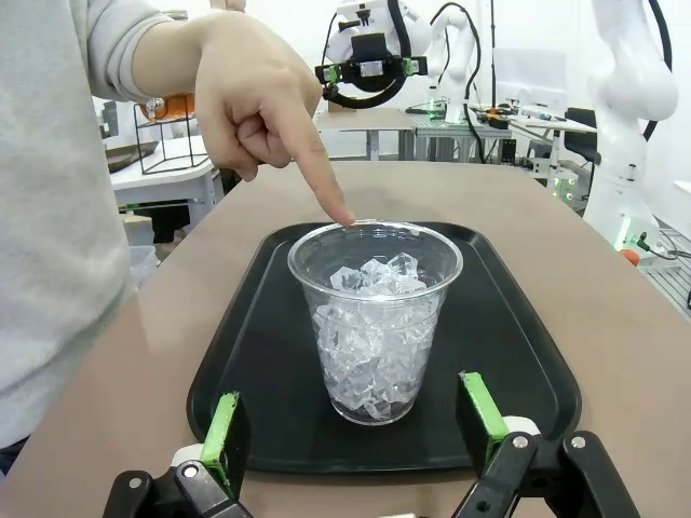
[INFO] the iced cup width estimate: 7 centimeters
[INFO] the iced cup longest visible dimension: 11 centimeters
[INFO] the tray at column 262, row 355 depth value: 30 centimeters
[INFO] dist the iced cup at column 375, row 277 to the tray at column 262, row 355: 12 centimeters
